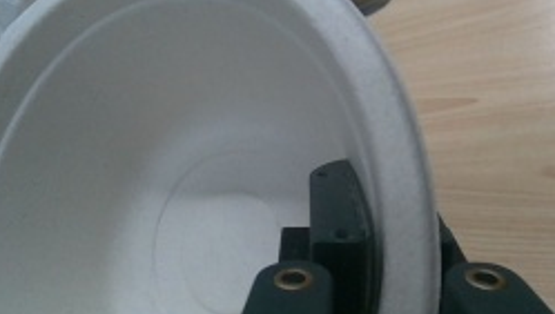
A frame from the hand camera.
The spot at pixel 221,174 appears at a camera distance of 181 mm.
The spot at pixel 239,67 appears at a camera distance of 157 mm.
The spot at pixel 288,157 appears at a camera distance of 164 mm.
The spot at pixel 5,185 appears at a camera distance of 183 mm.
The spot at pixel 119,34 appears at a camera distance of 168 mm.
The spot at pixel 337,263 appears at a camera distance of 74 mm.
